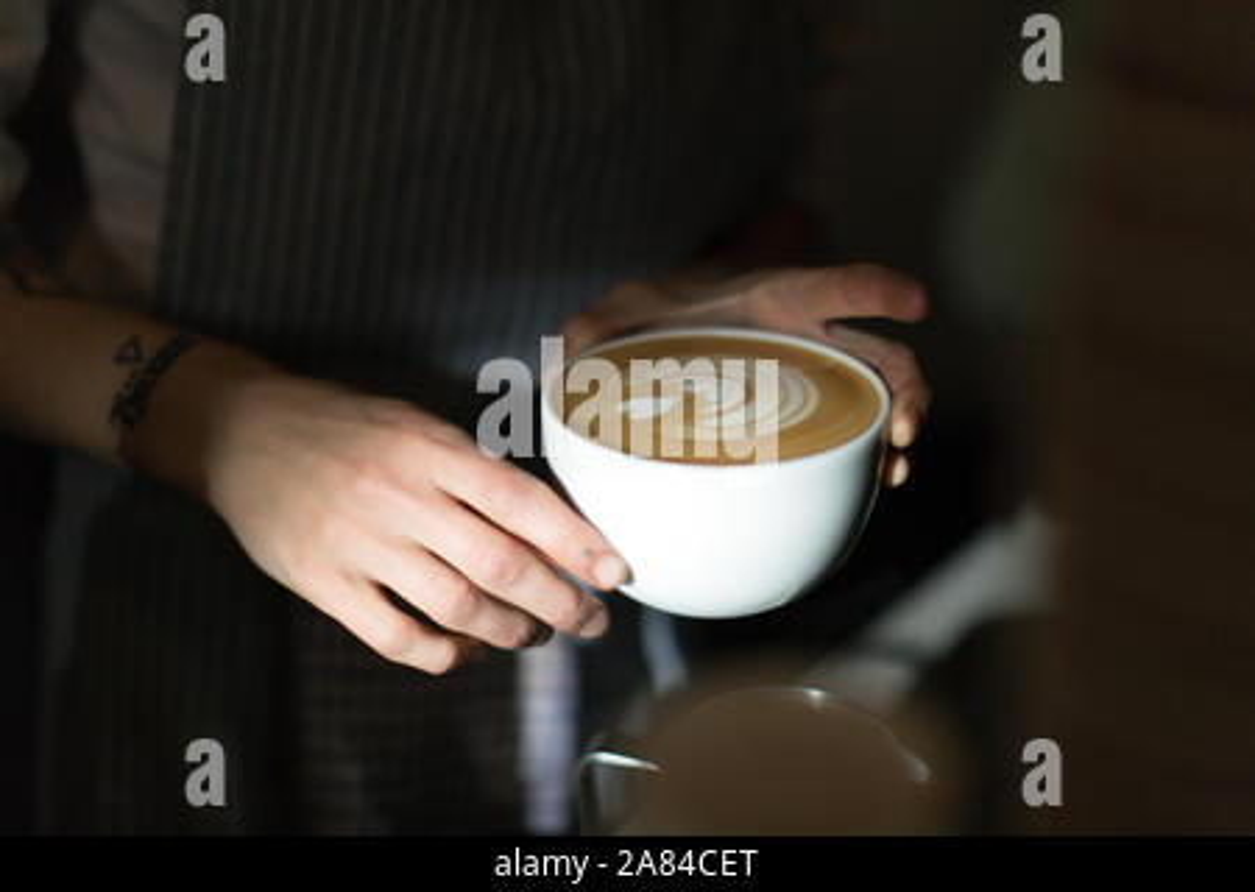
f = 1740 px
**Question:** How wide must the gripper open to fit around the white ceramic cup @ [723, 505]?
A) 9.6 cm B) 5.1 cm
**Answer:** A

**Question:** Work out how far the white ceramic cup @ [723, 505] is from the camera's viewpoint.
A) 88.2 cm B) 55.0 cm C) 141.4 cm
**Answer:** B

